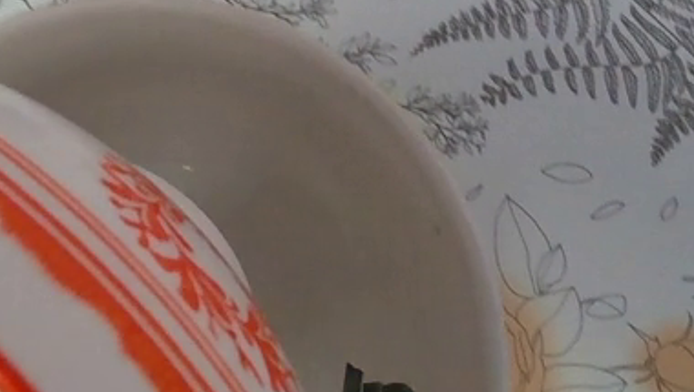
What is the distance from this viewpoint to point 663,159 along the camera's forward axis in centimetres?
20.8

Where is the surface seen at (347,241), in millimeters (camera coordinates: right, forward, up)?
(0, 127, -7)

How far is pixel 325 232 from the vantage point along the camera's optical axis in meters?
0.128

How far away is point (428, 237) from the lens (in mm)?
117

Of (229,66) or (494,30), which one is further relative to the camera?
(494,30)

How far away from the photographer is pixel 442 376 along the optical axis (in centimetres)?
11.8

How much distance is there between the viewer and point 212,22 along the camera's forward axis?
117 mm

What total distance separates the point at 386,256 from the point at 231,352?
5.3cm

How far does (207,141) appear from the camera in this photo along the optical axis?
0.433 ft

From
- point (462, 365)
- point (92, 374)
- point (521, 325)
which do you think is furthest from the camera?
point (521, 325)

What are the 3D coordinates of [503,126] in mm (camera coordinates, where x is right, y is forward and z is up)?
(40, 209, 18)

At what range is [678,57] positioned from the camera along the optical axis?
0.700 ft

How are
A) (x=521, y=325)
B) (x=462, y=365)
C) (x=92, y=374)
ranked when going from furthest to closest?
(x=521, y=325) → (x=462, y=365) → (x=92, y=374)

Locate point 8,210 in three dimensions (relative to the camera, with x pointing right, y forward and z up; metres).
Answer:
(-0.027, 0.059, -0.001)

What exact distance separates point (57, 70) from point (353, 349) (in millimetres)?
66

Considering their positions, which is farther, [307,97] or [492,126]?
[492,126]

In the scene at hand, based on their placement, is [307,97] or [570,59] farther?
[570,59]

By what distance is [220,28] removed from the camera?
118 mm

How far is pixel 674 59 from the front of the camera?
0.700ft

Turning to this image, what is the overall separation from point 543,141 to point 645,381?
6.4 cm

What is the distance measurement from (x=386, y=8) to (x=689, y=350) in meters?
0.116
